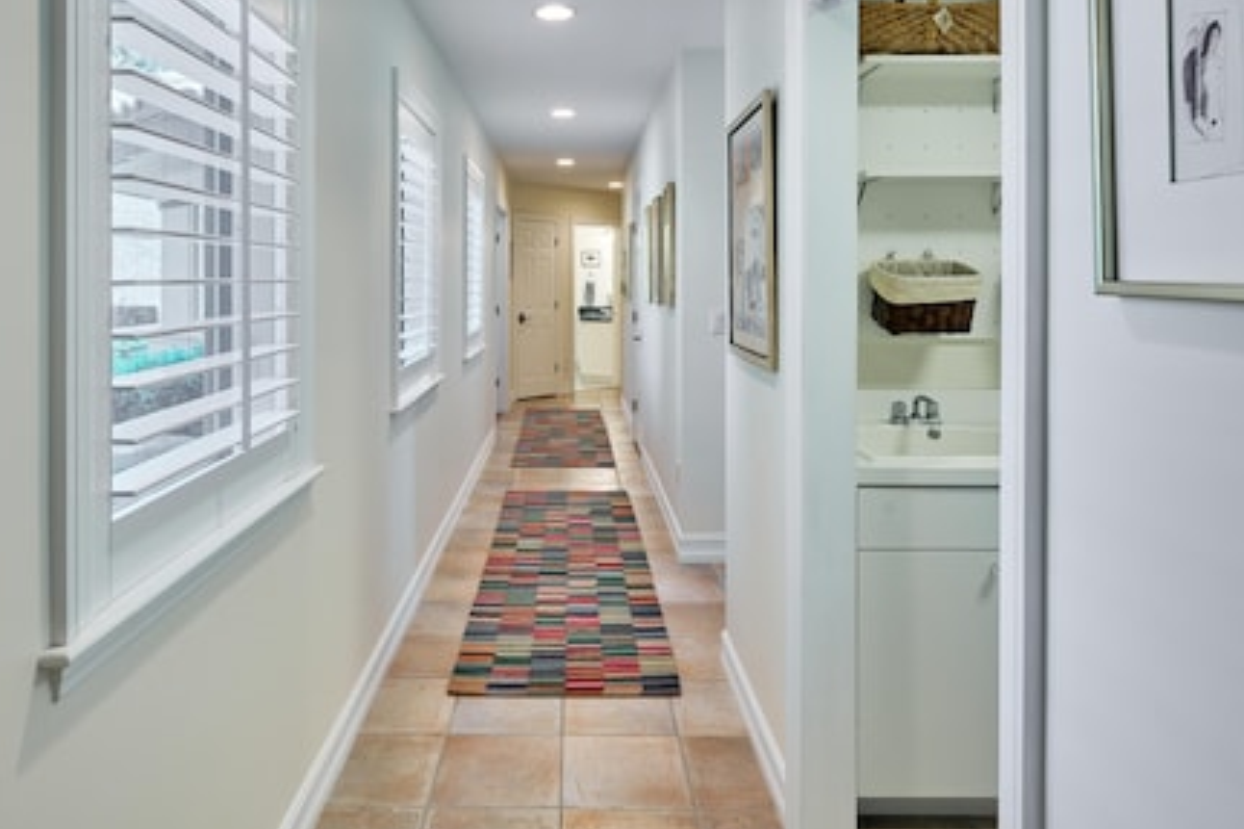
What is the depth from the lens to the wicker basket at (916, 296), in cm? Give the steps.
Opposite edges: (865, 281), (983, 281)
Real size parallel to the image plane ≈ 32.3 cm
Size in pixels = 983 − 865 = 118 px
Focal length ≈ 970 px
Depth = focal length × real size ÷ size in pixels = 970 × 32.3 ÷ 118 = 265.5 cm
